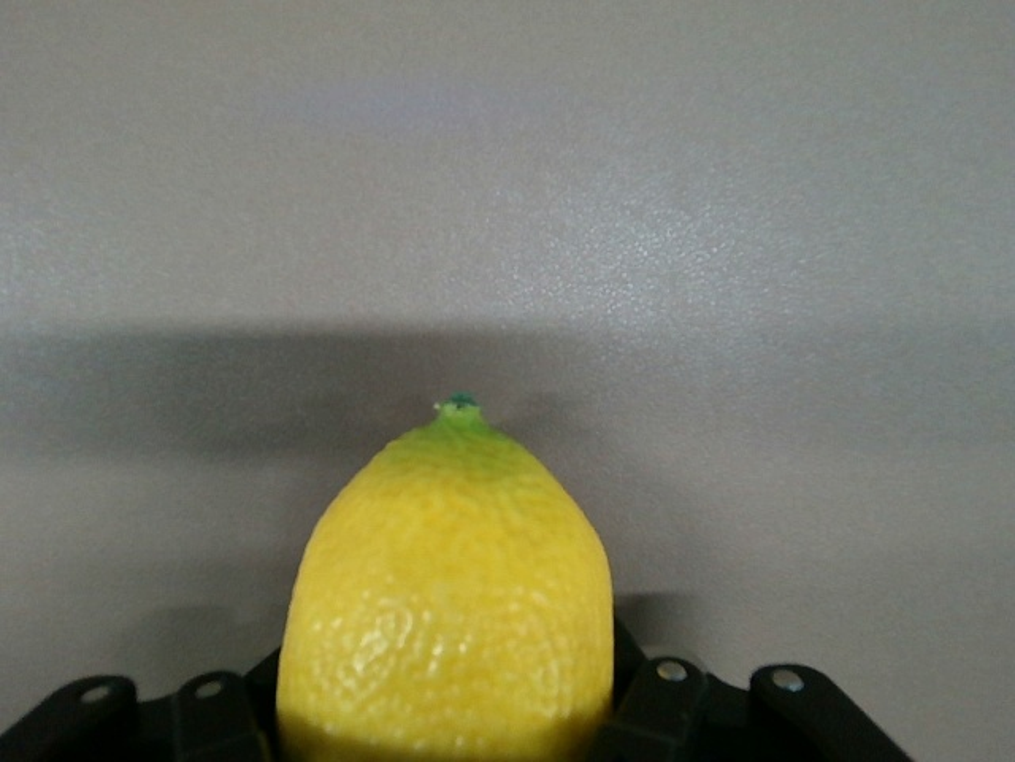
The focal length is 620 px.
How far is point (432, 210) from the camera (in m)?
0.141
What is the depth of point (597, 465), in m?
0.147
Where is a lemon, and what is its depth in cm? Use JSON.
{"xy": [449, 635], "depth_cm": 9.2}
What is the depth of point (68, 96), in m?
0.136
